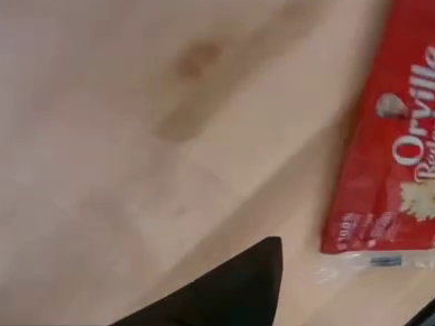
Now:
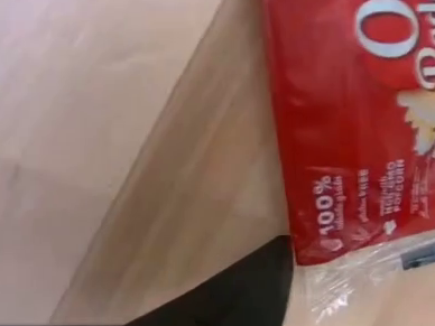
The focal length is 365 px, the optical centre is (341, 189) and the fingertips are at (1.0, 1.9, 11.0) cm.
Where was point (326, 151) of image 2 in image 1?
[356, 201]
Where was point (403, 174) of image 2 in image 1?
[389, 219]
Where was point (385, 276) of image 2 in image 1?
[359, 267]
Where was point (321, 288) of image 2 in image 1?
[326, 266]
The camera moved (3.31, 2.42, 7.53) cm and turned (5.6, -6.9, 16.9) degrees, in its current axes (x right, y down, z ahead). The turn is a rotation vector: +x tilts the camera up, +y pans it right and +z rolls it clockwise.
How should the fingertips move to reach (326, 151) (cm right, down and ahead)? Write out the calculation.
Same point in image 1: (356, 201)
Lens distortion: small
Corrected for the turn = (356, 201) rotated by (-5.6, 6.9, -16.9) degrees = (408, 225)
Parallax in x = 408 - 326 = 82 px
Pixels from centre = 408 - 341 = 67 px
Depth = (focal length * move right - pixels from centre * move ahead) / parallax = (365 * 3.31 - 67 * 7.53) / 82 = (1208.15 - 504.51) / 82 = 703.64 / 82 = 8.6 cm
Right of the camera = (x - centre x) * depth / focal length = (326 - 341) * 8.6 / 365 = -0.4 cm
Down from the camera = (y - centre y) * depth / focal length = (151 - 189) * 8.6 / 365 = -0.9 cm
From the fingertips = (right, down, depth) - fingertips = (-0.4, -0.9, 8.6) - (1.0, 1.9, 11.0) = (-1.4, -2.8, -2.4) cm
Between the fingers? no
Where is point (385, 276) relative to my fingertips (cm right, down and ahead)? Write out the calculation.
Same point in image 1: (359, 267)
Lens distortion: small
Corrected for the turn = (359, 267) rotated by (-5.6, 6.9, -16.9) degrees = (432, 291)
Parallax in x = 432 - 385 = 47 px
Pixels from centre = 432 - 341 = 91 px
Depth = (focal length * move right - pixels from centre * move ahead) / parallax = (365 * 3.31 - 91 * 7.53) / 47 = (1208.15 - 685.23) / 47 = 522.92 / 47 = 11.1 cm
Right of the camera = (x - centre x) * depth / focal length = (385 - 341) * 11.1 / 365 = 1.3 cm
Down from the camera = (y - centre y) * depth / focal length = (276 - 189) * 11.1 / 365 = 2.6 cm
From the fingertips = (right, down, depth) - fingertips = (1.3, 2.6, 11.1) - (1.0, 1.9, 11.0) = (0.3, 0.7, 0.1) cm
Between the fingers? yes
